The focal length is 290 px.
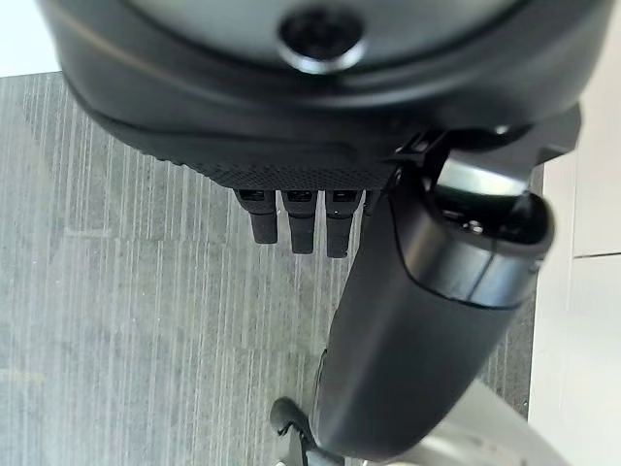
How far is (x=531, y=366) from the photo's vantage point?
1.784 feet

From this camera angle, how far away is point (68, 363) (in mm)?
666

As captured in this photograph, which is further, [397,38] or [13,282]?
[13,282]

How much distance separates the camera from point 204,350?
635mm

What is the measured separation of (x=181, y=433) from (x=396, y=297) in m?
0.76

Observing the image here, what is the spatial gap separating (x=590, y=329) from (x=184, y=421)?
0.75 metres

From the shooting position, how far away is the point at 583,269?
42.7 centimetres

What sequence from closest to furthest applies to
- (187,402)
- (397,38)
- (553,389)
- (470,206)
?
(397,38) → (470,206) → (553,389) → (187,402)

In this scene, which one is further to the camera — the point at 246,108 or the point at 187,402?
the point at 187,402

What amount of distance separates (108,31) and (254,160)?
33mm

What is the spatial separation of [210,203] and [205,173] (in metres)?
0.61

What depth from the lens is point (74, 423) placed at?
25.96 inches

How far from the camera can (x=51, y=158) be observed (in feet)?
2.31

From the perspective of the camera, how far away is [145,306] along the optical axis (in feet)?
2.14

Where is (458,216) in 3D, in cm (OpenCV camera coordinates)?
(3.0, -0.7, 6.6)

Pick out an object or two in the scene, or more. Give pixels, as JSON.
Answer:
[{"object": "striped floor", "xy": [116, 290]}]

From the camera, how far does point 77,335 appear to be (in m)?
0.67

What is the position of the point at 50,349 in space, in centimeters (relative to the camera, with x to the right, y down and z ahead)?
(-62.9, 23.9, 67.2)
